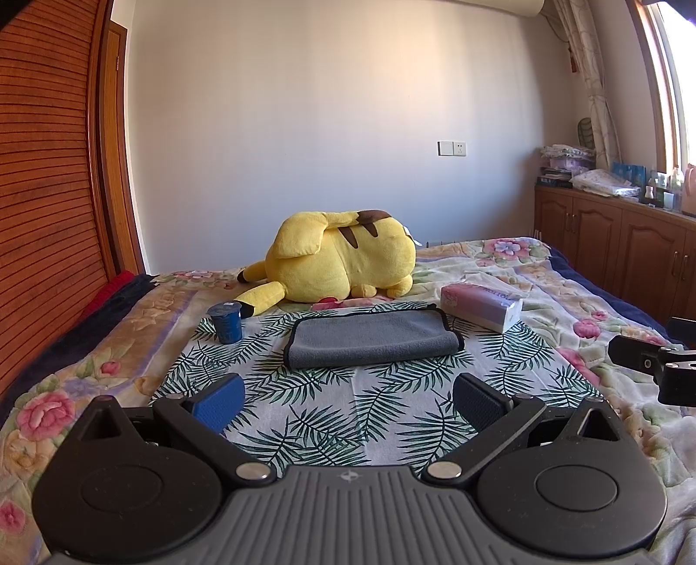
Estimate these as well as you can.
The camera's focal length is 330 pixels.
Suppose the blue cup gets towed away from the yellow plush toy. Which side of the blue cup is at the back, left or right?
right
Suppose the pink tissue pack gets flicked horizontally so it crosses the whole picture before leaving. Does it go right or left?
left
Comparing the blue cup with the yellow plush toy, is it an error to call the blue cup the smaller one?
no
Suppose the right side of the image were blacked out. Would the blue cup be hidden?
no
Printed on a clear overhead transparency and flipped over, which side of the pink tissue pack would the yellow plush toy show up on, right or left?
right
If a camera's view just spans the pink tissue pack, would the yellow plush toy at that same distance fit inside it too?
no
